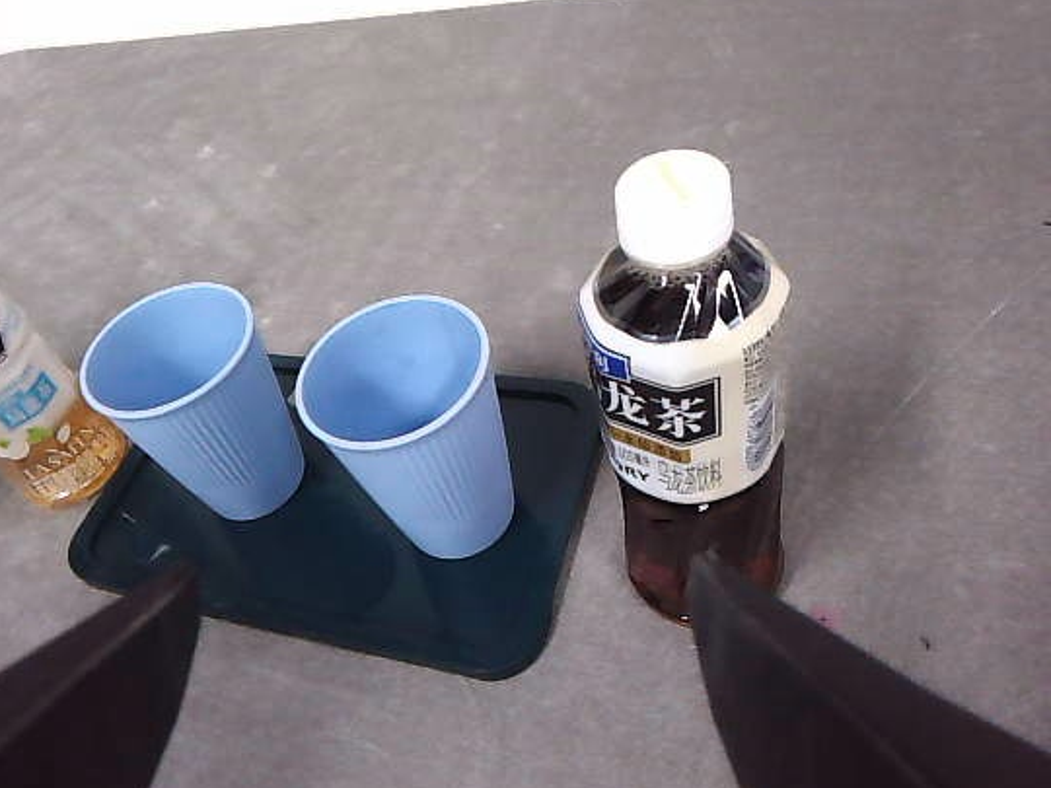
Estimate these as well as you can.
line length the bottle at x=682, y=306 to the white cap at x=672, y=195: 31 millimetres.
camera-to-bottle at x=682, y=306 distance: 244 millimetres.
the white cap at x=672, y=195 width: 30 millimetres.
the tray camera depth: 423 millimetres.
